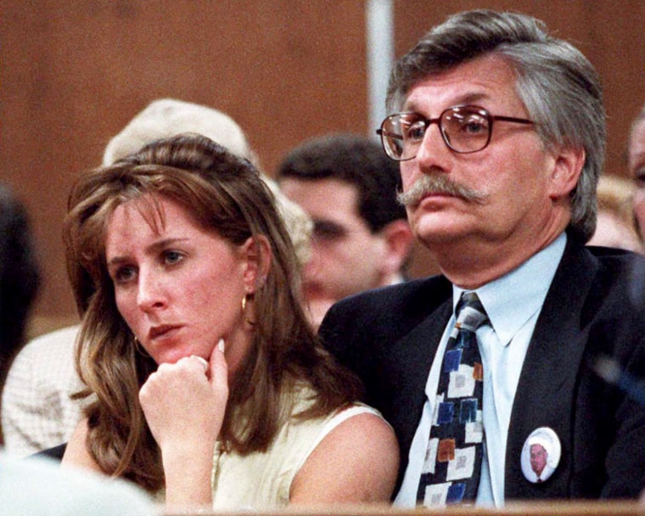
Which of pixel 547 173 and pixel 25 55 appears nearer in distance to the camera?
pixel 547 173

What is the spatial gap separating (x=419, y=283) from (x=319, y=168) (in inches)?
102

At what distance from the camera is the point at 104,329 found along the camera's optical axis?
4566mm

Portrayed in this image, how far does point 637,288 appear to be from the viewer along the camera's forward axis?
143 inches

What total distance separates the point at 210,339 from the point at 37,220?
5.17 meters

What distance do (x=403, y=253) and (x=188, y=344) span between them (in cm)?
309

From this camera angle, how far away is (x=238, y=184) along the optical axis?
445cm

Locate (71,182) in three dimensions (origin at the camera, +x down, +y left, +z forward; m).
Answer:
(-0.28, 0.94, 9.37)

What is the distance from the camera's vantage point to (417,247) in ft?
28.6

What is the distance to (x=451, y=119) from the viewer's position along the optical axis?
14.0 ft

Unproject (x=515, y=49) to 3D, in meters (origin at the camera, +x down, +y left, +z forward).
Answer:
(-0.36, -0.34, 4.34)

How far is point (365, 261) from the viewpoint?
719 centimetres

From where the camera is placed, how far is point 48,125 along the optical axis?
371 inches

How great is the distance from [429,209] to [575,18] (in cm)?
447

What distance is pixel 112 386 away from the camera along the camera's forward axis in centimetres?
443

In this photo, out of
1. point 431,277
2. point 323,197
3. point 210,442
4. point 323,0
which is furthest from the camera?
point 323,0

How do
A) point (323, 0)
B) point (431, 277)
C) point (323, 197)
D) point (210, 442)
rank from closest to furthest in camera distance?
1. point (210, 442)
2. point (431, 277)
3. point (323, 197)
4. point (323, 0)

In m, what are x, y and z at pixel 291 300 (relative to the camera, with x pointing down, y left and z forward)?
(0.08, 0.06, 4.49)

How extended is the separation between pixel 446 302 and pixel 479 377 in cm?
42

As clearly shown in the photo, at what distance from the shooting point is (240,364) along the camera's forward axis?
4422mm

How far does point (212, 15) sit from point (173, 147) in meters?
4.86

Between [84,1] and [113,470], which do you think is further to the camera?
[84,1]
